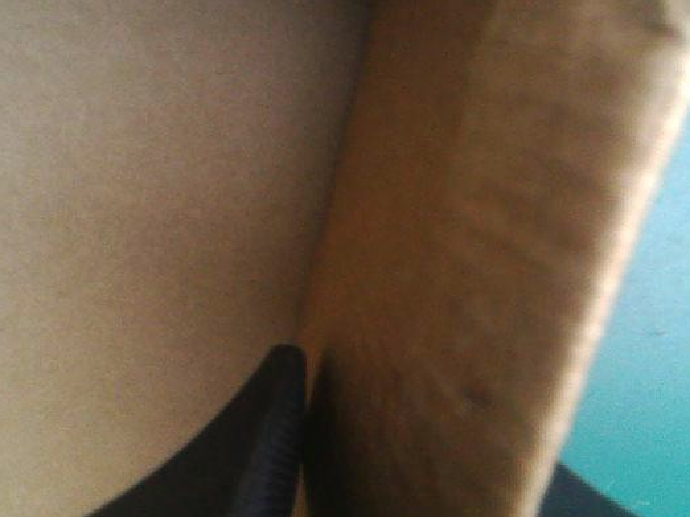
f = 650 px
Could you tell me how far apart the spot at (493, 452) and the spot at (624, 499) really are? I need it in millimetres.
161 mm
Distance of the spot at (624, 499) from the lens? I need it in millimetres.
201 mm
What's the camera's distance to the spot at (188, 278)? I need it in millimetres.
168 mm
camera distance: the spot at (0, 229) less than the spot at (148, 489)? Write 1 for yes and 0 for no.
0
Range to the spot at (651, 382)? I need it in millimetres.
190 mm
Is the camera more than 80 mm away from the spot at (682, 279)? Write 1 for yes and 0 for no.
1
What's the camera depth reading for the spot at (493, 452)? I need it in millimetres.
65 mm
